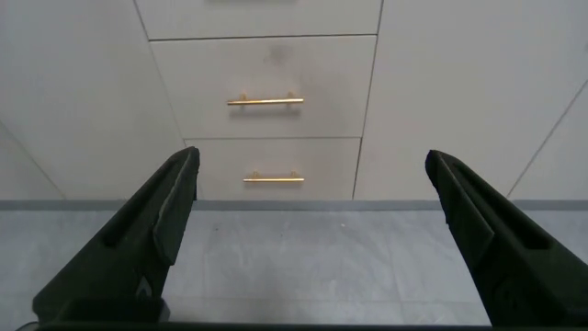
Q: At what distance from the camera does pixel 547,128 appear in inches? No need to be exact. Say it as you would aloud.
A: twenty-six inches
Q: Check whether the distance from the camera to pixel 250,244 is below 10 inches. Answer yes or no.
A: no
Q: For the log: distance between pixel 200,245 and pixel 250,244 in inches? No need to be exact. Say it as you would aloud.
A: five inches
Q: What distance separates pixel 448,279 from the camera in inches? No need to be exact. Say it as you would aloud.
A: twenty-nine inches
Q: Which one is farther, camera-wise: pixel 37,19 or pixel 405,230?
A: pixel 405,230
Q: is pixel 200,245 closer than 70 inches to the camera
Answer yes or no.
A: yes
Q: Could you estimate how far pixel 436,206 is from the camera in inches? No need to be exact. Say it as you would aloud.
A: thirty-four inches
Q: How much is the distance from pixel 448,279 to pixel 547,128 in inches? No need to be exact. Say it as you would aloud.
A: sixteen inches
